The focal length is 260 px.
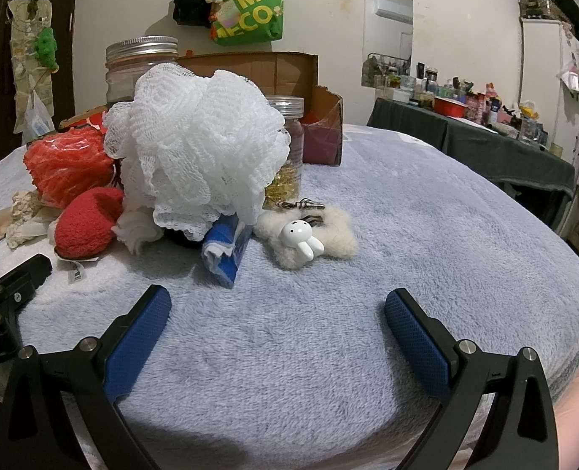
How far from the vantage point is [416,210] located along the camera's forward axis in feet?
0.63

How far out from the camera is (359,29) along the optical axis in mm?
1007

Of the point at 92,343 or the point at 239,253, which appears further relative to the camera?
the point at 239,253

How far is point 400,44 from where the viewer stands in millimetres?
1042

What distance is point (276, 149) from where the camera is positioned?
106mm

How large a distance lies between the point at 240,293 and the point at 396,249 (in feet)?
0.31

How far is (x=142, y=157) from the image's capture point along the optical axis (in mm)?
87

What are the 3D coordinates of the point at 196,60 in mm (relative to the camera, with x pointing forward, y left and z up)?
(396, 177, 333)

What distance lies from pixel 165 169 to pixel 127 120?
3.5 cm

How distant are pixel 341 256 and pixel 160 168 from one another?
0.10 m

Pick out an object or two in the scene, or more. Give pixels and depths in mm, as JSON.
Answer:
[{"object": "white rabbit", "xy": [304, 238], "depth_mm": 127}]

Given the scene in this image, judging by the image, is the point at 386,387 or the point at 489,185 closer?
the point at 386,387

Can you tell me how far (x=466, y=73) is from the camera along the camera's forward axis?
43.55 inches

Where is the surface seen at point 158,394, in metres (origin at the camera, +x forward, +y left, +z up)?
(0.069, 0.044, -0.056)

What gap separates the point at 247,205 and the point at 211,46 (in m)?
1.36

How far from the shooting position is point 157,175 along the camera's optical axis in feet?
0.30

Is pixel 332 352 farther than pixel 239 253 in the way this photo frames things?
No

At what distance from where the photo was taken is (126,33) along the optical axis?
0.90 metres
